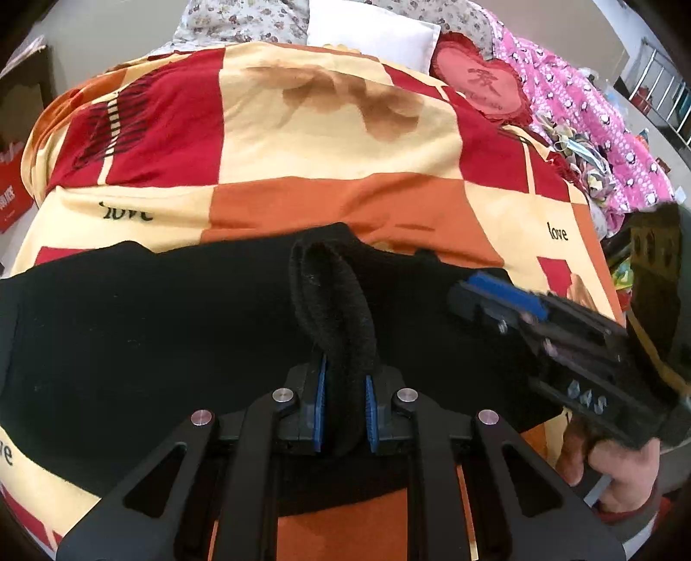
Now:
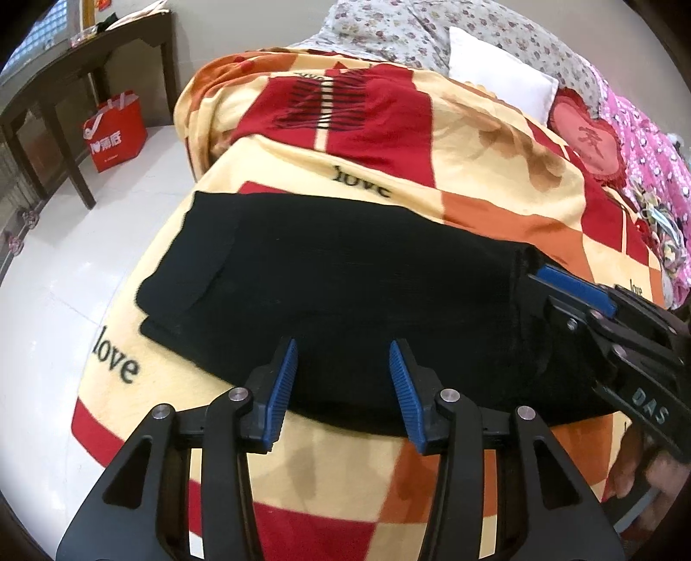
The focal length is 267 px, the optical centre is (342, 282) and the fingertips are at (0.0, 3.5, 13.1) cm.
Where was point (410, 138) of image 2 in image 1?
[197, 130]
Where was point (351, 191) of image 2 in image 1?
[116, 227]
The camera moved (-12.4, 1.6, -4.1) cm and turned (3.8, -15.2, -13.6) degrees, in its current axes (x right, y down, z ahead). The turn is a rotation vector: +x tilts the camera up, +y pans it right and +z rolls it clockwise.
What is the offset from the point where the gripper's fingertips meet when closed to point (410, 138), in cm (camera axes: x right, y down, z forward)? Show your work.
In image 1: (197, 130)
Lens distortion: too large to triangulate
Estimated depth ~ 26.8 cm
Right of the camera ~ 7.9 cm
Down from the camera ~ -16.6 cm
From the fingertips = (right, down, depth) - fingertips = (7.9, -16.6, 26.8) - (0.0, 3.5, 13.1) = (7.9, -20.1, 13.7) cm
Between the fingers? no
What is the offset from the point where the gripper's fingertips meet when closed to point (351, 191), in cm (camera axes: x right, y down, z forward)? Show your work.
In image 1: (116, 227)
Lens distortion: too large to triangulate
Estimated depth ~ 23.0 cm
Right of the camera ~ 0.9 cm
Down from the camera ~ -8.1 cm
From the fingertips = (right, down, depth) - fingertips = (0.9, -8.1, 23.0) - (0.0, 3.5, 13.1) = (0.9, -11.6, 9.9) cm
Between the fingers? no
